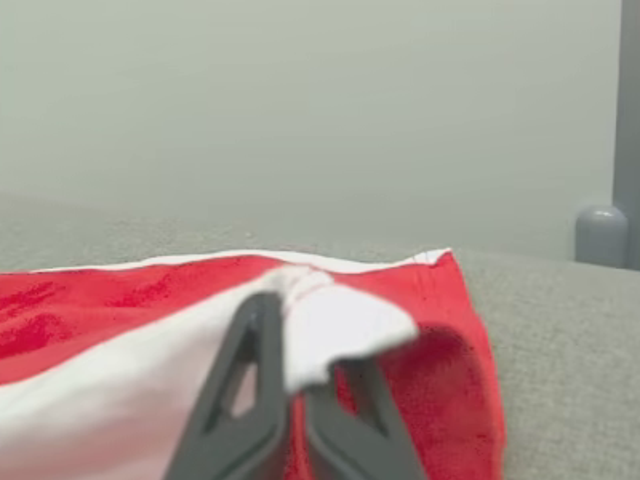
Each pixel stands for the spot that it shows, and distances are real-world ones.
Euclidean distance the spot at (527, 95) to the spot at (596, 312)	33.0 cm.
the spot at (496, 85) camera depth	60.7 cm.
distance from camera to the spot at (440, 39)	61.1 cm.
depth reading for the spot at (168, 258)	37.0 cm.
camera-nearest of the spot at (95, 255) and the spot at (527, 95)	The spot at (95, 255).
camera depth of the spot at (596, 312)	30.4 cm.
straight-line distance the spot at (168, 258) to the spot at (610, 77)	36.0 cm.
the spot at (610, 77) observed depth	56.4 cm.
